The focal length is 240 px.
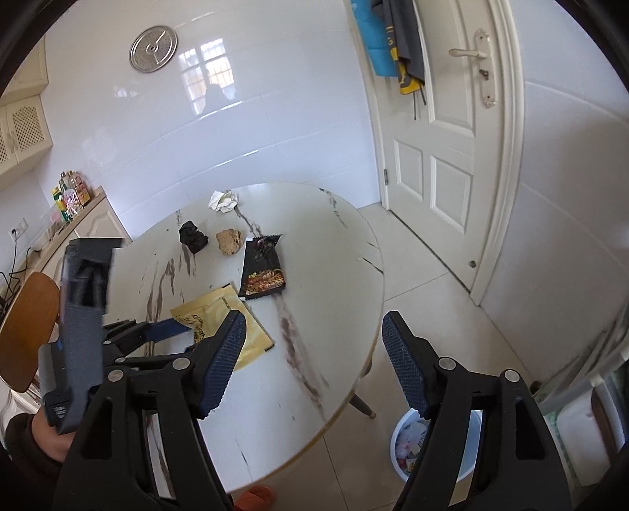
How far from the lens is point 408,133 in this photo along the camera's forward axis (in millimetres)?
948

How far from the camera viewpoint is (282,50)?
2.944 ft

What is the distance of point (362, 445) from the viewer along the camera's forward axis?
573 mm

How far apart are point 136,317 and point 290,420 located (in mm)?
250

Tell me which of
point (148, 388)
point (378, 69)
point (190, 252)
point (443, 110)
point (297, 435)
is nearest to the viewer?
point (148, 388)

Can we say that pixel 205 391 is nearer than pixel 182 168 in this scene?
Yes

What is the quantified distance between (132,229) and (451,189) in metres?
1.741

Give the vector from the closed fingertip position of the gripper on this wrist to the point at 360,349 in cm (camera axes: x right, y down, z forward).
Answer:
(3.5, 3.5, 4.1)

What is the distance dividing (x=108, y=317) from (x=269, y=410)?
0.311 meters

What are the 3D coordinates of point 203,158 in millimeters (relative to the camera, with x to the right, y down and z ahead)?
(-594, -519, 1146)

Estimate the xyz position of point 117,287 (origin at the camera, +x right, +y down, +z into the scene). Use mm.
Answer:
(-342, 58, 320)

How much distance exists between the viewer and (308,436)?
0.420 ft

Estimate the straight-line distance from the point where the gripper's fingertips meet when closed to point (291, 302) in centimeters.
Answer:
9.5

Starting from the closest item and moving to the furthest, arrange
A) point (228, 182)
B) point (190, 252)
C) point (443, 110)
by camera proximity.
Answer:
1. point (190, 252)
2. point (443, 110)
3. point (228, 182)

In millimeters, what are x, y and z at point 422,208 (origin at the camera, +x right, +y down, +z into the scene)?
(541, -228, 1097)

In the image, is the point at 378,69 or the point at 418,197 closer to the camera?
the point at 378,69

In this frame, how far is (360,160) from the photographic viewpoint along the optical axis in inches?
55.05

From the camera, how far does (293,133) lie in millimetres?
1204

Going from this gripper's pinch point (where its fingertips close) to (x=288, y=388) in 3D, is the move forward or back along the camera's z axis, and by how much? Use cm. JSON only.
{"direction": "forward", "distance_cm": 2.9}

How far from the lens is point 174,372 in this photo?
6.7 centimetres

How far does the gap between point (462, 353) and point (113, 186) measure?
192.1cm

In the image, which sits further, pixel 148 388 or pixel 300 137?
pixel 300 137

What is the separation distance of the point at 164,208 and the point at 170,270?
117.7 cm

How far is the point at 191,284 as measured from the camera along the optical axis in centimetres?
27.6

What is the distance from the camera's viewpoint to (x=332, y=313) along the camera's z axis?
7.98 inches

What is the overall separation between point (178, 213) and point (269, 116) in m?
0.907

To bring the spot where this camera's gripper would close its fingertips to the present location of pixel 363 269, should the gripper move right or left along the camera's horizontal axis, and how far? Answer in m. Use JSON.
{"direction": "right", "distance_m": 0.049}
